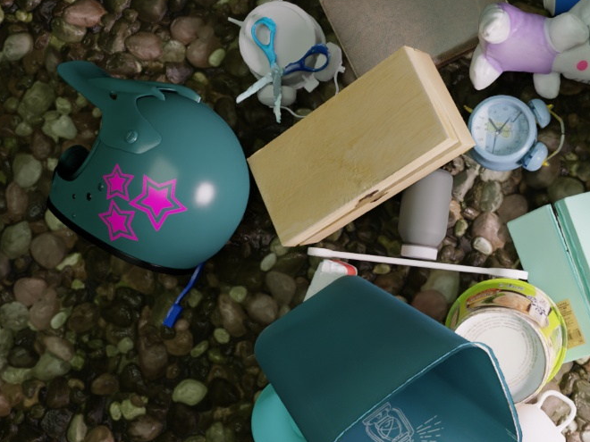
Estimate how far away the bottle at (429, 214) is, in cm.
99.7
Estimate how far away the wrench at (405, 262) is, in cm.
100.5
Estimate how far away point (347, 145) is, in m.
0.909
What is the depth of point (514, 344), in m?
0.895
